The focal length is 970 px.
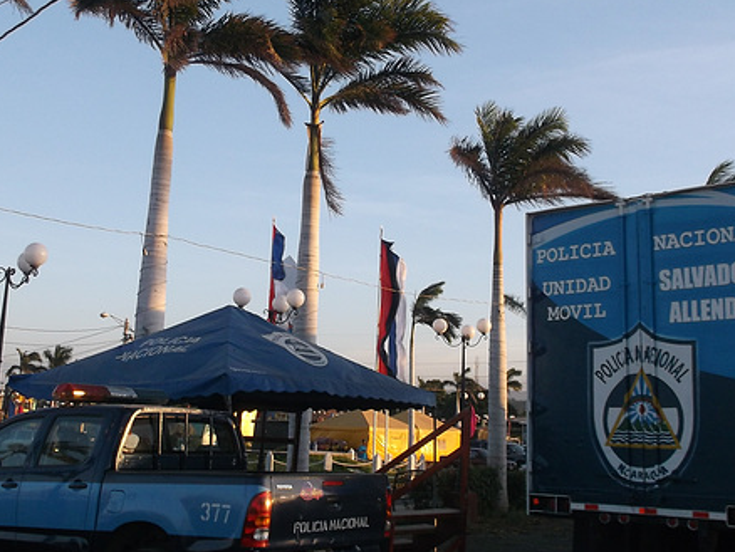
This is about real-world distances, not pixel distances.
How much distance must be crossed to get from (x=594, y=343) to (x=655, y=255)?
1049mm

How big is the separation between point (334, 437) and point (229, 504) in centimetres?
4415

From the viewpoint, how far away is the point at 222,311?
11.5 m

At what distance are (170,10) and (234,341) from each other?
24.9 ft

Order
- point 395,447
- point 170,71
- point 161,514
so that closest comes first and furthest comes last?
point 161,514 → point 170,71 → point 395,447

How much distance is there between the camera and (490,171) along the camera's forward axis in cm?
2194

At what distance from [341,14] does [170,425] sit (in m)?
10.7

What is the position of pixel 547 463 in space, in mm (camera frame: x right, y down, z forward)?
(1816, 1887, 9818)

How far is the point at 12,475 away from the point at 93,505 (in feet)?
3.64

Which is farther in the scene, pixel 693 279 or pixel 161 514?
pixel 693 279

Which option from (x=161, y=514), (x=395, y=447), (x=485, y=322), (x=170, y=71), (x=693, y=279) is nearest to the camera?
(x=161, y=514)

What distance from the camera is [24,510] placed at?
8236 millimetres

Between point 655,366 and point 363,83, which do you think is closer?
point 655,366

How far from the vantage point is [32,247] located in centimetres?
1660

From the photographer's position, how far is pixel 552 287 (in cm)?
1003

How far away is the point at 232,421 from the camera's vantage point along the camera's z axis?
364 inches

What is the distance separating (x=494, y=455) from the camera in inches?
823

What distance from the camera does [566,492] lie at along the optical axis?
9.61m

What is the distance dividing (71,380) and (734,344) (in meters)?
6.98

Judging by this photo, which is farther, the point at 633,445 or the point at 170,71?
the point at 170,71

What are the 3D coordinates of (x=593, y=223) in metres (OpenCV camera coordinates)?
(2.30, -0.53, 9.82)

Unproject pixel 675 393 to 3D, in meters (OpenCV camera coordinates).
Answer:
(2.84, 1.08, 8.96)

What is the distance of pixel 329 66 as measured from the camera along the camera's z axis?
57.5 ft
